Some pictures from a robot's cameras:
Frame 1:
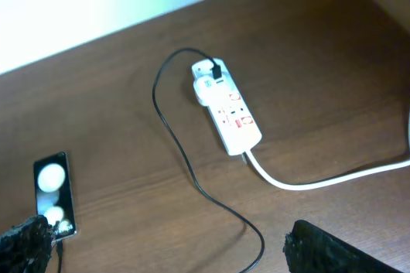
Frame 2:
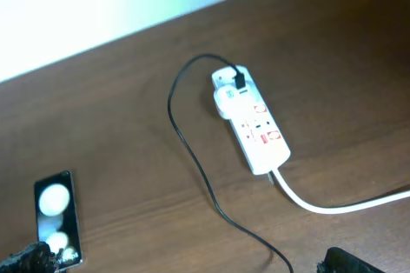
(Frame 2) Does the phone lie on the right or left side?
left
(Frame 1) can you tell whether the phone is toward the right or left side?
left
